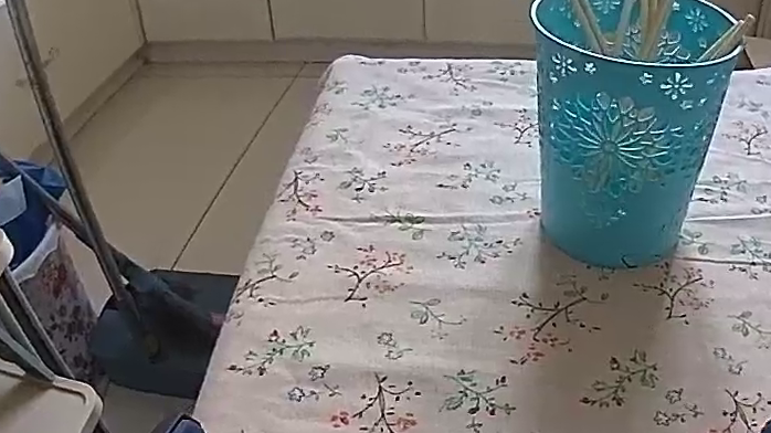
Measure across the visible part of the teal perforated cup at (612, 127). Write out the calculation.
Physical size ≈ 10.7 cm
Opposite edges: (539, 127), (714, 127)
Size in the image = 714 − 539 = 175 px
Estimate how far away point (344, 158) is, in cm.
54.7
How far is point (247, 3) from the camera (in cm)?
149.2
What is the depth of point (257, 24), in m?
1.525
